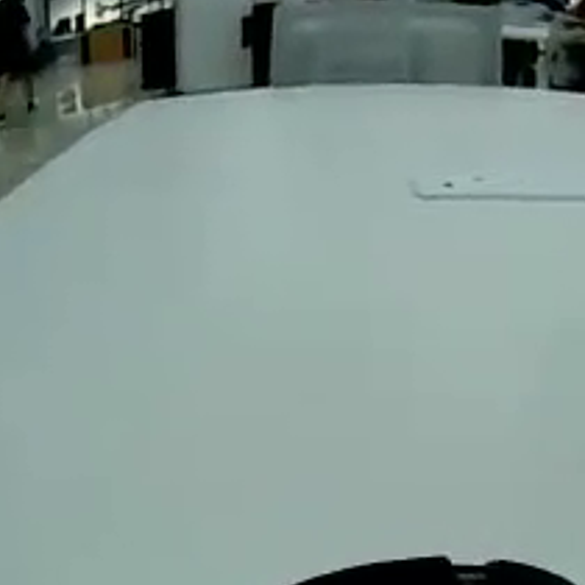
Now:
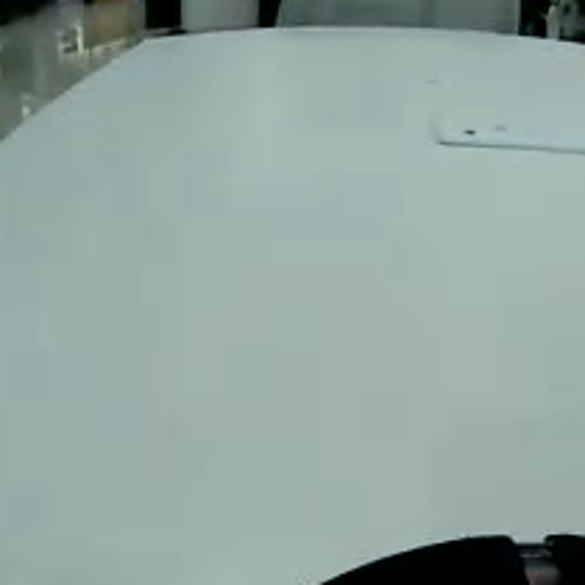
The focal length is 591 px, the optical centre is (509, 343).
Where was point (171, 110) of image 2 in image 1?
[164, 170]
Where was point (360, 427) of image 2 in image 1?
[349, 477]
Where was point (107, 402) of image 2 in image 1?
[102, 456]
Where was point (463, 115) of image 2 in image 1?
[451, 167]
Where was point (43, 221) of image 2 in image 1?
[40, 280]
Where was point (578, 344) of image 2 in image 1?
[564, 388]
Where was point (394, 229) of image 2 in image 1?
[382, 283]
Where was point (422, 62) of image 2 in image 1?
[410, 117]
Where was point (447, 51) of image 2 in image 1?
[434, 105]
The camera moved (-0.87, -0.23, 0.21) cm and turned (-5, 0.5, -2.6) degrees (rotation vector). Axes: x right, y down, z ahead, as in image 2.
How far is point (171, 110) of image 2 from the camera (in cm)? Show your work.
Match in image 1: (164, 170)
Lens distortion: too large to triangulate
Depth ≈ 46.2 cm
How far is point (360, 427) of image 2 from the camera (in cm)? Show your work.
Match in image 1: (349, 477)
Lens distortion: too large to triangulate
Depth ≈ 21.1 cm
